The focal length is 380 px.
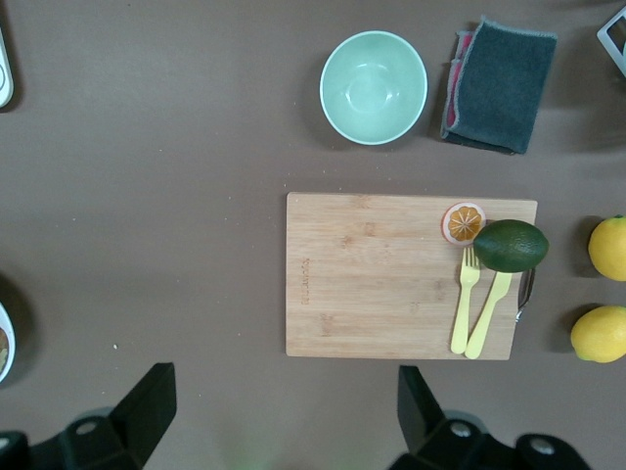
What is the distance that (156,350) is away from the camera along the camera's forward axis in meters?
0.568

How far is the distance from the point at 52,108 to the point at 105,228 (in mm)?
165

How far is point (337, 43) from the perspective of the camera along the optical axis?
1.508ft

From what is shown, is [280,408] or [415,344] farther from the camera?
[280,408]

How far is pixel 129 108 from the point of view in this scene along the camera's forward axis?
47.9cm

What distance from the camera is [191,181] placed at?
50.3 centimetres

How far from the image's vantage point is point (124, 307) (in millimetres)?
550

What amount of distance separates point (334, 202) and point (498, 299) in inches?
10.55

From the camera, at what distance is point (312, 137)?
0.488m

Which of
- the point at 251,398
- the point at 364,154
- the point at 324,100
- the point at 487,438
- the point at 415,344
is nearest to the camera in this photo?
the point at 487,438

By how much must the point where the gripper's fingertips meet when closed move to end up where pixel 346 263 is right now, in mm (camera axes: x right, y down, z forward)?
(53, -23, 353)

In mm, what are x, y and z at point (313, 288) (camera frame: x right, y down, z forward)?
(-3, 72, 526)

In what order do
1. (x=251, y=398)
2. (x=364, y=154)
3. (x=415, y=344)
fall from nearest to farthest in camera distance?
(x=364, y=154)
(x=415, y=344)
(x=251, y=398)

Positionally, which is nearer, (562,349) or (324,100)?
(324,100)

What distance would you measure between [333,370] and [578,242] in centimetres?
39.4

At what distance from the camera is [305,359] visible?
570mm

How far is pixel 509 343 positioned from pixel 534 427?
170mm

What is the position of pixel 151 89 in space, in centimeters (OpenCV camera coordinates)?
(-20.7, -18.5, 47.4)

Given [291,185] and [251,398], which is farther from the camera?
[251,398]

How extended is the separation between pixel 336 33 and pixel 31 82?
0.387 m

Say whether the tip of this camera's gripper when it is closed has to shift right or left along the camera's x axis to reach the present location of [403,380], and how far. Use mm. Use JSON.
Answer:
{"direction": "right", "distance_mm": 43}

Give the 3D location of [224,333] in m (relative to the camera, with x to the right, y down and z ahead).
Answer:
(-0.135, 0.143, 0.560)

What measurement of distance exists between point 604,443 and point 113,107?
88.4 cm

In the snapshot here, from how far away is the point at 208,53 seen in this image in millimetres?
463

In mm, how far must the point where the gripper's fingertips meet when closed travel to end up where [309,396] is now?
462

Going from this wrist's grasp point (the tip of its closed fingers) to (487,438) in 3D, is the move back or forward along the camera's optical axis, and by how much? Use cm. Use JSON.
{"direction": "back", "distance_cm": 6.1}

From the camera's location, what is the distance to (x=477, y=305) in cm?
53.0
